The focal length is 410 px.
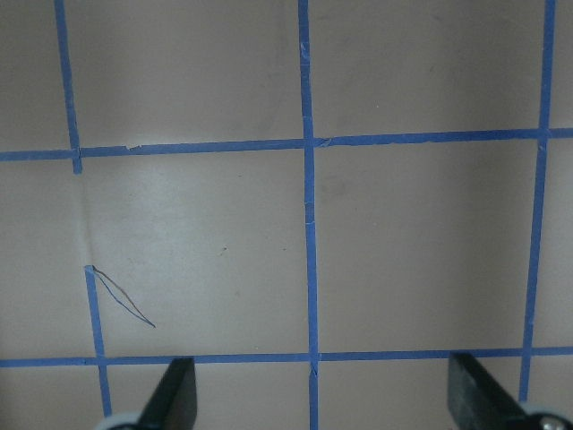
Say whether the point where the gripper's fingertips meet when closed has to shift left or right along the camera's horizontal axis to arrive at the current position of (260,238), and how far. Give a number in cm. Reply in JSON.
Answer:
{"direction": "left", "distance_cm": 4.4}

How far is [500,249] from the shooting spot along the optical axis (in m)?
0.447

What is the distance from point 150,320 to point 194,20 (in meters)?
0.326

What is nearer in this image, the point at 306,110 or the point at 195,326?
the point at 306,110

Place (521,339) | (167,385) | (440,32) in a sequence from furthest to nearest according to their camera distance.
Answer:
(521,339)
(440,32)
(167,385)

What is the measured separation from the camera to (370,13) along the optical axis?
0.407m

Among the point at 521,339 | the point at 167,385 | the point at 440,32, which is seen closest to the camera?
the point at 167,385

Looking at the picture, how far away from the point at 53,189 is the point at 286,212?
254 millimetres

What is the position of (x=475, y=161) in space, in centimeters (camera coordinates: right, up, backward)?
(19.1, 5.2, -43.0)

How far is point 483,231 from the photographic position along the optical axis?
44.4 centimetres

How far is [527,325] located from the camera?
1.514 ft

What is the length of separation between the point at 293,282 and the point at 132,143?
22.7cm

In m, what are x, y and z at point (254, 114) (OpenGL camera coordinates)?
(-0.038, 0.101, -0.427)

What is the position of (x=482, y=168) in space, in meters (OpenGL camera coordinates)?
(0.199, 0.045, -0.431)

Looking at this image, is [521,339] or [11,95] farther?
[521,339]

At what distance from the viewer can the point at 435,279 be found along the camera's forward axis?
1.491ft

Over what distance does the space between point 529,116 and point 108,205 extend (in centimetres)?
45.0

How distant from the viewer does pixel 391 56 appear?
0.413 meters

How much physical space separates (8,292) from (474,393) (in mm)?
513

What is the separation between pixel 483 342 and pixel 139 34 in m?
0.496

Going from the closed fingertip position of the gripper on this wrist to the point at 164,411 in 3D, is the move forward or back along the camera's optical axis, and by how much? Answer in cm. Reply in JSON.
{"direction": "back", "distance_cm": 4.9}

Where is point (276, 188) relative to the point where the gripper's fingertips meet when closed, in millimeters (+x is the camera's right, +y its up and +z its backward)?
(-27, 85, -281)

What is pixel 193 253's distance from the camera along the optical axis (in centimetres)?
45.6

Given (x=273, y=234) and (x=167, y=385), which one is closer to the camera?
(x=167, y=385)

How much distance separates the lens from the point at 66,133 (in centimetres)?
43.5

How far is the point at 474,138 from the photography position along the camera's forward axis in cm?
42.6

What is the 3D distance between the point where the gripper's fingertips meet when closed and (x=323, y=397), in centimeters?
36.1
